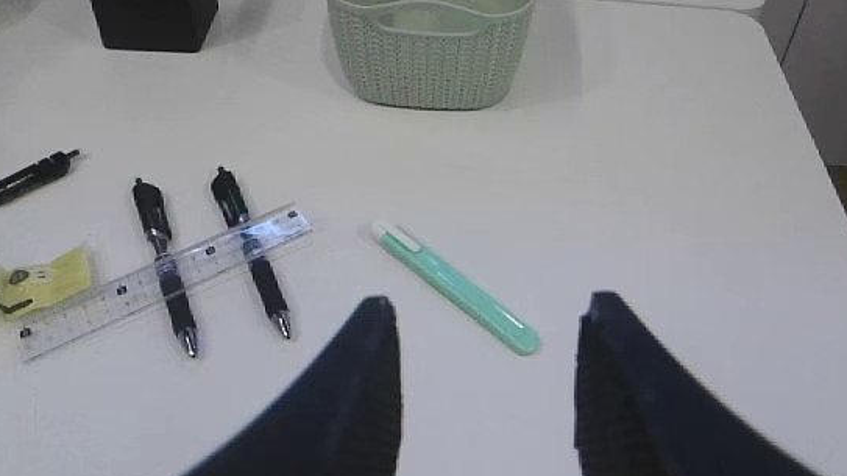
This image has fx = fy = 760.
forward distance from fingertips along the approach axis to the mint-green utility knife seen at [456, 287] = 27.4 centimetres.
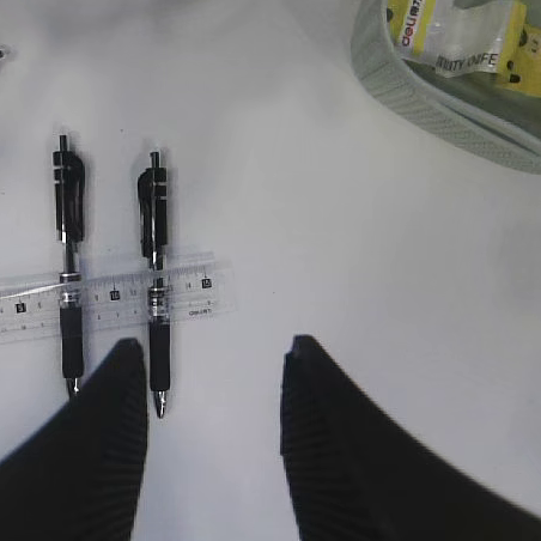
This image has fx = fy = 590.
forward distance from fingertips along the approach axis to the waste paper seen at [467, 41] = 23.2 centimetres.
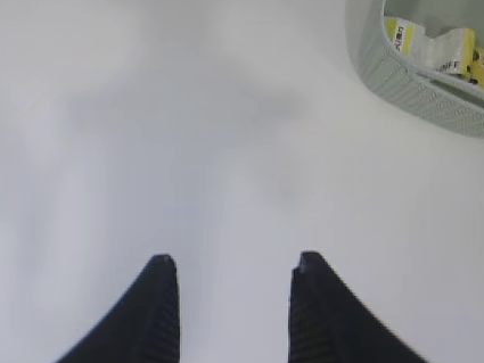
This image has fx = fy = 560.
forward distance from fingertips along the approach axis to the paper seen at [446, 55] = 32.4 centimetres.
